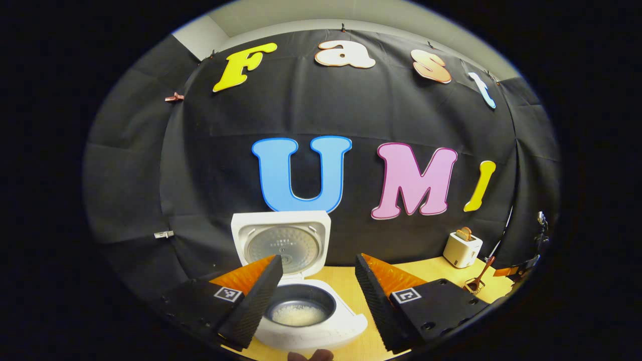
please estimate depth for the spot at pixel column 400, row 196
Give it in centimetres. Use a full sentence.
The spot at pixel column 400, row 196 appears at a camera distance of 53.0 centimetres.
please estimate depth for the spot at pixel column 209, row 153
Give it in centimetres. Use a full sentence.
The spot at pixel column 209, row 153 appears at a camera distance of 54.1 centimetres.
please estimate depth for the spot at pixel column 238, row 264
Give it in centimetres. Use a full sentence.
The spot at pixel column 238, row 264 appears at a camera distance of 67.8 centimetres.
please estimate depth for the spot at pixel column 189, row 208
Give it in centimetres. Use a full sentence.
The spot at pixel column 189, row 208 appears at a camera distance of 54.5 centimetres.
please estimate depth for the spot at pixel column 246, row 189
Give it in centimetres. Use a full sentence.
The spot at pixel column 246, row 189 appears at a camera distance of 56.6 centimetres.
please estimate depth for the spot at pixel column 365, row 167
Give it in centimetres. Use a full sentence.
The spot at pixel column 365, row 167 appears at a camera distance of 51.4 centimetres.
